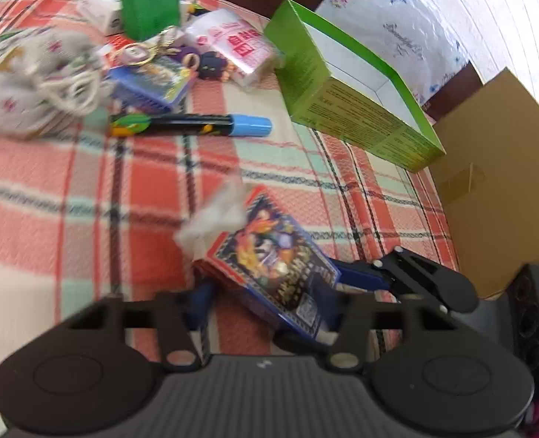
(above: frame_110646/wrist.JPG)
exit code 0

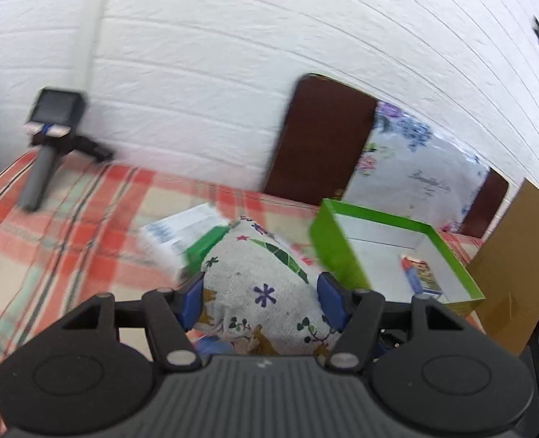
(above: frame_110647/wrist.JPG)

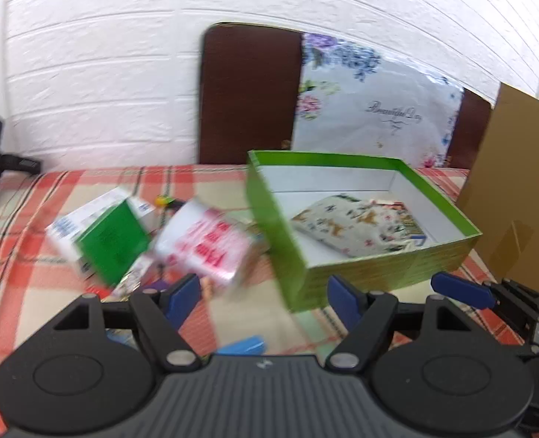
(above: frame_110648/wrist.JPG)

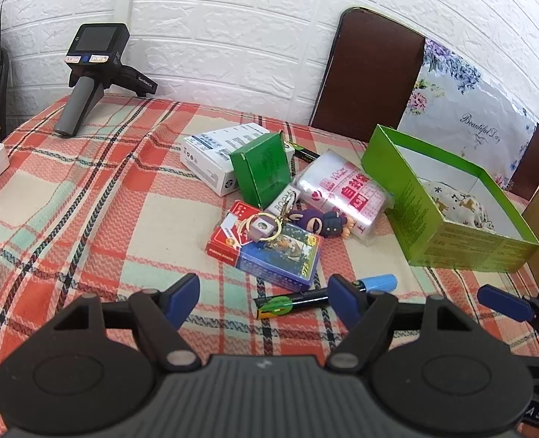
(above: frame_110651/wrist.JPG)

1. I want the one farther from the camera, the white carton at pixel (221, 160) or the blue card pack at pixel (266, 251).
The white carton
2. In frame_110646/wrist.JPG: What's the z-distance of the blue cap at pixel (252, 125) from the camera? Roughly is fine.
22 centimetres
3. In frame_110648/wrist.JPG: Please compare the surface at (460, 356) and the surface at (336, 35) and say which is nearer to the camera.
The surface at (460, 356)
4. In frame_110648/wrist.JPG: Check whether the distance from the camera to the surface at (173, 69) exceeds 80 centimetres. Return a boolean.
False
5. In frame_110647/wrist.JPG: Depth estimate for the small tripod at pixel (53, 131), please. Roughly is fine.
28 centimetres
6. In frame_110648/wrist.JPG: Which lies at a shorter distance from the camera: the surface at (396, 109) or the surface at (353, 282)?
The surface at (353, 282)
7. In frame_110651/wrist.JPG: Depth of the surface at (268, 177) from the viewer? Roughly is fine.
27 centimetres
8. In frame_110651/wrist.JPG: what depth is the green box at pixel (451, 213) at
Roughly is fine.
31 centimetres
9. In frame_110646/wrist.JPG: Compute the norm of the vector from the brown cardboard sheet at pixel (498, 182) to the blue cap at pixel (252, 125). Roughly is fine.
41 centimetres
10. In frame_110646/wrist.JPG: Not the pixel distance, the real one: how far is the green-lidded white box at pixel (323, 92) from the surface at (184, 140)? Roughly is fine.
14 centimetres
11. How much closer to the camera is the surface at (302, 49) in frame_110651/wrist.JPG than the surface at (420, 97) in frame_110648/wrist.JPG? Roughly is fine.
10 centimetres
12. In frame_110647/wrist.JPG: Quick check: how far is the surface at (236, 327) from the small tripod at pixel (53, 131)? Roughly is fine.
37 centimetres
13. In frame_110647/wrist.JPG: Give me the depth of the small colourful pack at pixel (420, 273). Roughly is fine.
43 centimetres
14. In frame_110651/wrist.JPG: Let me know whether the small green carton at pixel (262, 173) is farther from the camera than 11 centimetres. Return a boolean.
True
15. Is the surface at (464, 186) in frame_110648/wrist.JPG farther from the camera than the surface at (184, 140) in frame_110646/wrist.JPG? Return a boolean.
True
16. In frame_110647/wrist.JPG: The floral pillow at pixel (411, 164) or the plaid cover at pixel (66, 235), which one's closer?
The plaid cover
